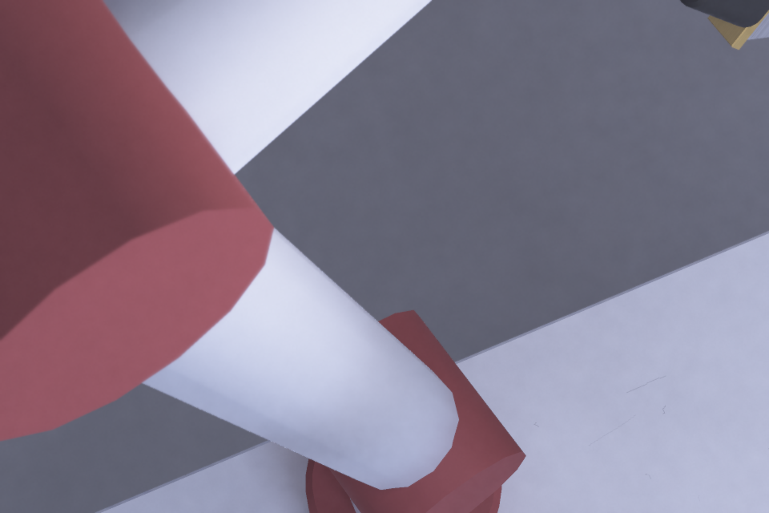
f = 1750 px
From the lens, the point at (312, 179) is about 193.8cm away.
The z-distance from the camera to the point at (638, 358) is 102.5cm.
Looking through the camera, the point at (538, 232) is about 191.5cm away.
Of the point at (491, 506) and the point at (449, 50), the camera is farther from the point at (449, 50).
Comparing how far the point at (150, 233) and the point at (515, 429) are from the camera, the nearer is the point at (150, 233).
